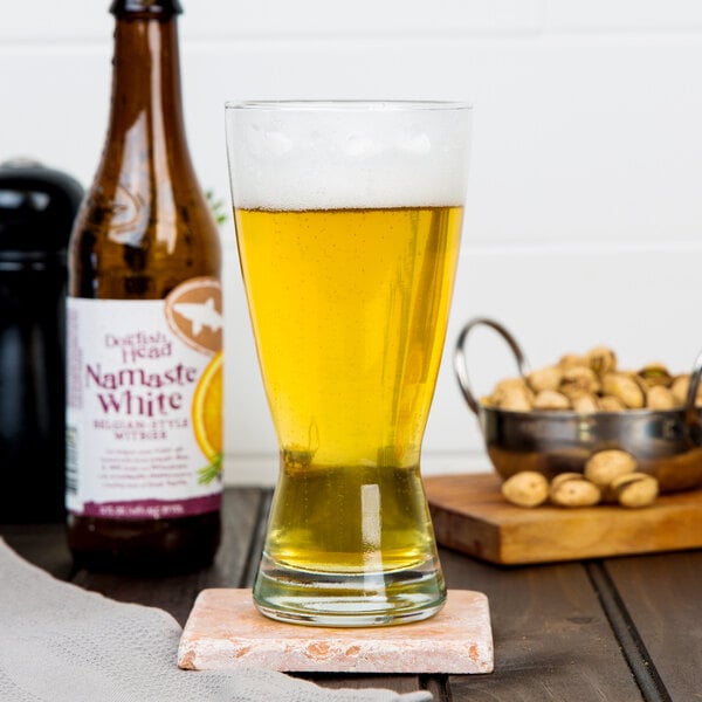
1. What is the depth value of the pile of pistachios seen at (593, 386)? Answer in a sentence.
The pile of pistachios seen at (593, 386) sits about 87.1 centimeters away.
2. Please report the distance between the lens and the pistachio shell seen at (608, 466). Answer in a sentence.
The depth is 82.8 centimeters.
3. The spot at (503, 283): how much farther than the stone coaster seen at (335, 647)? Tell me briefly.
39.5 centimeters.
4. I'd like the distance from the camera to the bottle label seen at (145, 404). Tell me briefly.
Approximately 78.8 centimeters.
